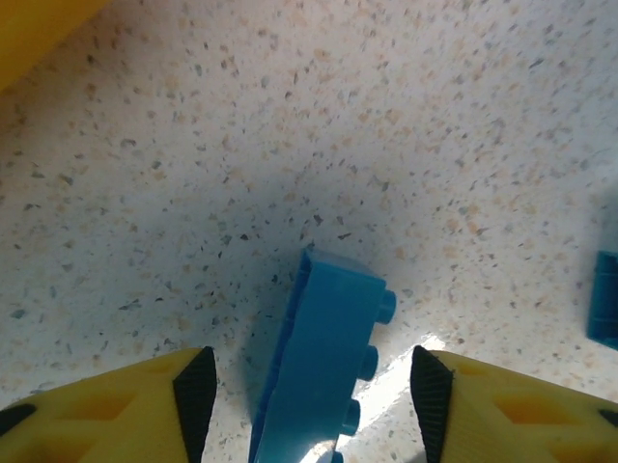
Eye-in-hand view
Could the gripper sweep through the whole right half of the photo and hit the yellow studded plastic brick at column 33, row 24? no
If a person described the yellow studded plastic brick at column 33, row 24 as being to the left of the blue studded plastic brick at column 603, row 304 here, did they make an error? no
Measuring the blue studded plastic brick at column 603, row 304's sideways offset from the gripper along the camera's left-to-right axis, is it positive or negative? positive
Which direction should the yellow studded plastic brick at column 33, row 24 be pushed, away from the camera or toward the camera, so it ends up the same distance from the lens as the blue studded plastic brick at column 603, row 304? away from the camera
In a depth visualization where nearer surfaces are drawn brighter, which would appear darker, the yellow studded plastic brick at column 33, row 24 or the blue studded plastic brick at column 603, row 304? the blue studded plastic brick
